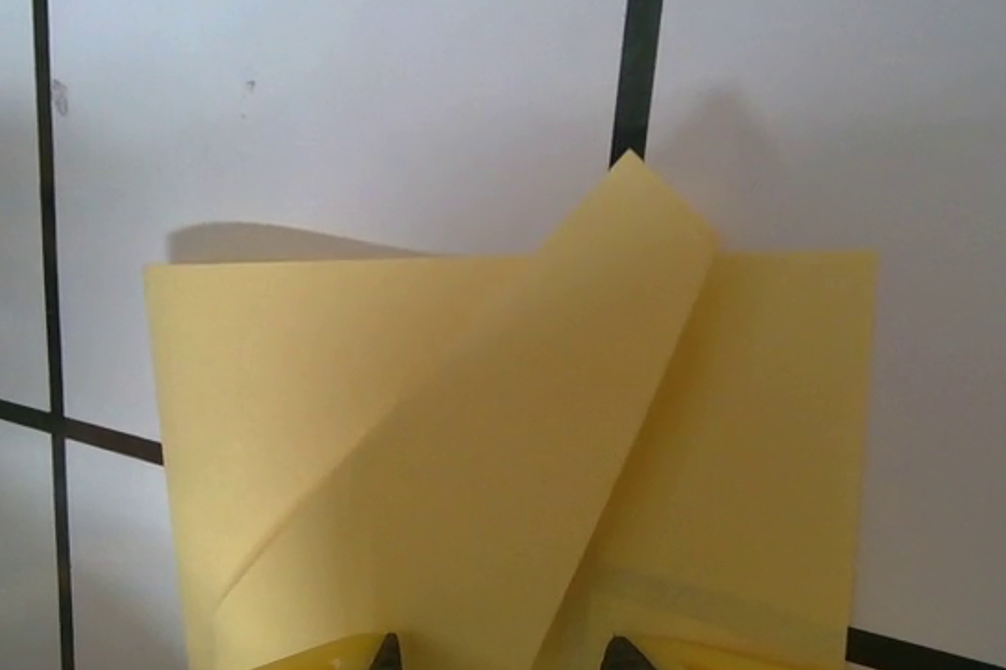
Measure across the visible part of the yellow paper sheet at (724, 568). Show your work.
Real span ≈ 2.9 cm
Endpoints: (603, 513), (845, 623)
Apparent span = sqrt((845 - 603)^2 + (623 - 513)^2) = 266 px
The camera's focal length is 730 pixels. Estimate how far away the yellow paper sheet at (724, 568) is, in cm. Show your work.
Distance from the camera = focal length * real span / apparent span = 730 * 2.9 / 266 = 8.0 cm
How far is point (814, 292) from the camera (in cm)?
7.5
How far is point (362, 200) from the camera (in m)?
0.097
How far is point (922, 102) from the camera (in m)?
0.069
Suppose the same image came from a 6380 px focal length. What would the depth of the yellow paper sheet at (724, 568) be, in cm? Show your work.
Distance from the camera = focal length * real span / apparent span = 6380 * 2.9 / 266 = 69.6 cm
